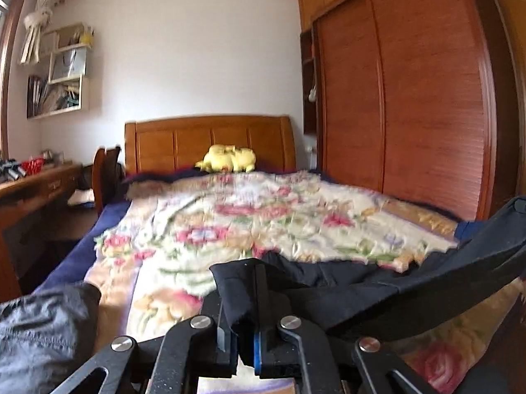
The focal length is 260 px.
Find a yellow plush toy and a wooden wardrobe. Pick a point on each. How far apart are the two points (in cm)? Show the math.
Yellow plush toy: at (221, 157), depth ≈ 181.2 cm
Wooden wardrobe: at (407, 124), depth ≈ 108.4 cm
Offset across the image ≈ 101.9 cm
Depth offset = 181.2 − 108.4 = 72.8 cm
Total distance = √(offset across the image² + depth offset²) = √(101.9² + 72.8²) = 125.2 cm
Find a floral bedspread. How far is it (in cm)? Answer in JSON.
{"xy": [152, 277], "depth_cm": 59.7}
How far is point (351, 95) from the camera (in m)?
1.48
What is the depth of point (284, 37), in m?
1.96
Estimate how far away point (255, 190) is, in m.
1.58
